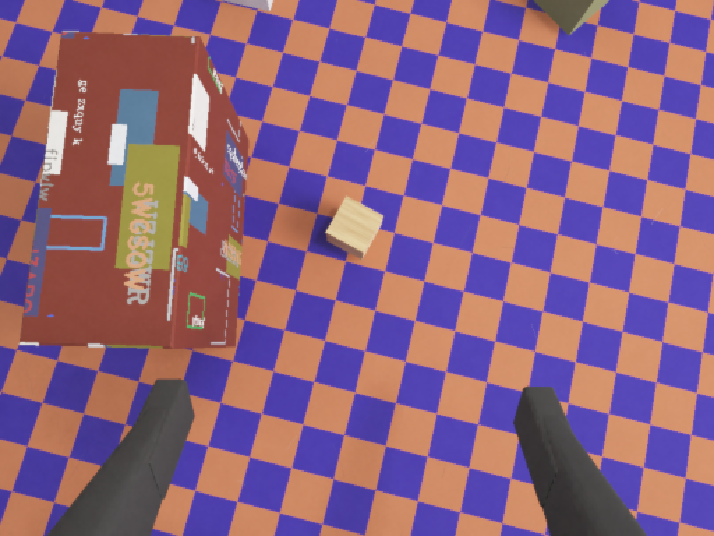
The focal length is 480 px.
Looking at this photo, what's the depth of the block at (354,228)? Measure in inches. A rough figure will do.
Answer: About 9 in from the camera.
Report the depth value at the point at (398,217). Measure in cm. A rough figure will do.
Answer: It's roughly 25 cm from the lens.
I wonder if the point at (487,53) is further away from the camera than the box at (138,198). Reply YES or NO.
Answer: YES
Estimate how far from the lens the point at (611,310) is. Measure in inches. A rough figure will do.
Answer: 10 in, roughly.
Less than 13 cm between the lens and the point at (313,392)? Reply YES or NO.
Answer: NO
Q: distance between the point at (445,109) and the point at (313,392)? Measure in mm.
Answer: Approximately 167 mm.
